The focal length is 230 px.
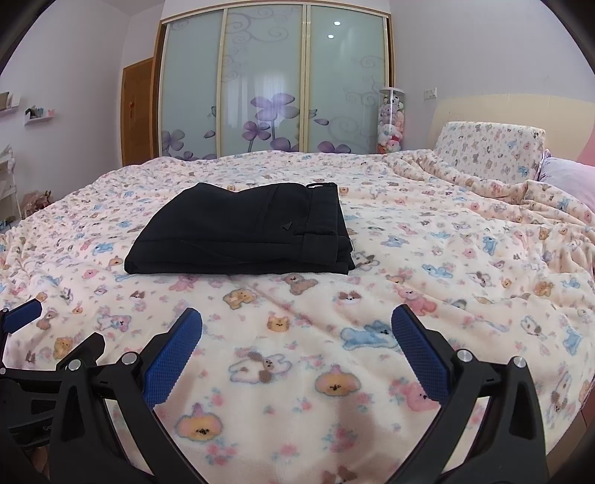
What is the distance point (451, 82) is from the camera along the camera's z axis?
987 millimetres

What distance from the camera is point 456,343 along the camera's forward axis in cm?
13.4

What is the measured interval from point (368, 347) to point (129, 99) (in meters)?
3.796

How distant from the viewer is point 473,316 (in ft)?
0.498

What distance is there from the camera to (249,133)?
6.661 feet

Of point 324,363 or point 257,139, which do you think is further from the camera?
point 257,139

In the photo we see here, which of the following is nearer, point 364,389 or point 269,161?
point 364,389

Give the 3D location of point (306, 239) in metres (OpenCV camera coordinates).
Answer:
(0.011, -0.003, 0.266)

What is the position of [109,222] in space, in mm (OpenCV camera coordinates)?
(-439, -47, 401)

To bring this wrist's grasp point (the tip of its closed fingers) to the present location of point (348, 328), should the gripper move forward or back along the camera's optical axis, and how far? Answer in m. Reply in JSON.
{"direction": "forward", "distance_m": 0.053}

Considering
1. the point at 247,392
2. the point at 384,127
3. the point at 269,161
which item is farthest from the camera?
the point at 384,127

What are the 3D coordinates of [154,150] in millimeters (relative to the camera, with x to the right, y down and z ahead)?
(-1563, -1003, 2018)

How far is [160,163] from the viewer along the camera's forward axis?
42.36 inches

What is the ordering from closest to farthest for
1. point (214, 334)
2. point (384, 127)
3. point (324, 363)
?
point (324, 363)
point (214, 334)
point (384, 127)

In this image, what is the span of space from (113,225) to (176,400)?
18.27 inches

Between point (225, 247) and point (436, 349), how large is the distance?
0.233 m

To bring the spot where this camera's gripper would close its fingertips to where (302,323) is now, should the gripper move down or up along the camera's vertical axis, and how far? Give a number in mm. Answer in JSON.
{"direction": "down", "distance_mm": 36}

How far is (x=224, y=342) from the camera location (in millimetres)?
166

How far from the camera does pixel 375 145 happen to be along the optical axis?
2.090m

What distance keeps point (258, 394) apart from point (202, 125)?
244.0 cm

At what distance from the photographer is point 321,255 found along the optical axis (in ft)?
0.835

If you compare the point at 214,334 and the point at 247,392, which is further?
the point at 214,334

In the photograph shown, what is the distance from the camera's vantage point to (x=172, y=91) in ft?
5.797

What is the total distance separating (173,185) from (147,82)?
2.859 metres

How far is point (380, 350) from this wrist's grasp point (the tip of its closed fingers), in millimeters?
83

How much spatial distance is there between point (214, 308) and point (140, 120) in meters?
3.424

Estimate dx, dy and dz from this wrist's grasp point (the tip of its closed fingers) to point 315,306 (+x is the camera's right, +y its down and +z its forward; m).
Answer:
(0.016, 0.022, 0.075)
